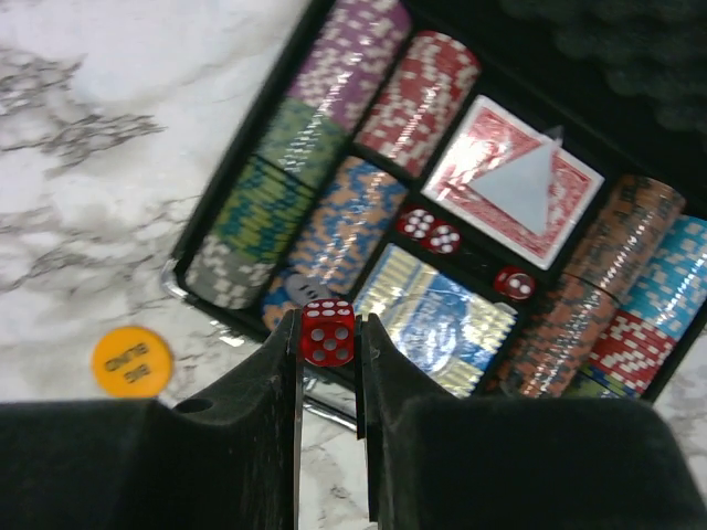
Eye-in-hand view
[request] What is the depth value of the spot at 632,296? Reply in plain English.
[reply] I'd estimate 26 cm.
[request] In three-dimensional space, how far apart are the spot at 586,186 and the spot at 43,89? Reply in plain English.
[reply] My estimate is 32 cm.
[request] From the camera, how far is the spot at 409,356? Reply in plain English.
[reply] Estimated at 26 cm.
[request] is the spot at 160,318 closer than 20 cm to the camera
Return a boolean.
[reply] False
[request] How far from the camera would you say the spot at 43,89 is? Reply in plain English.
[reply] That's 25 cm.
